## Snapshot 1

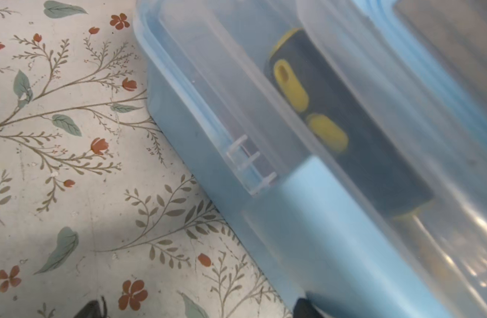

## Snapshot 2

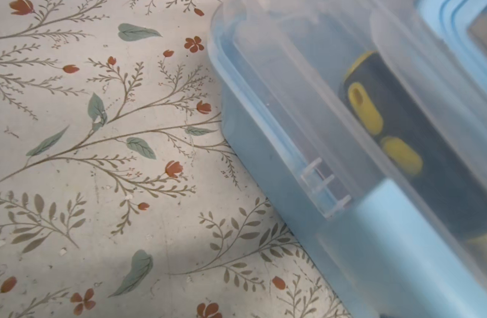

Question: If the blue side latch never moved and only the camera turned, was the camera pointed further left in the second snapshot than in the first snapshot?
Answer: yes

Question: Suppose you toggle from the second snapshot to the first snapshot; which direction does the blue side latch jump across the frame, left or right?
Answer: left

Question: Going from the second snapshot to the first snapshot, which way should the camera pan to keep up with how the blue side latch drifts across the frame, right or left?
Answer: left

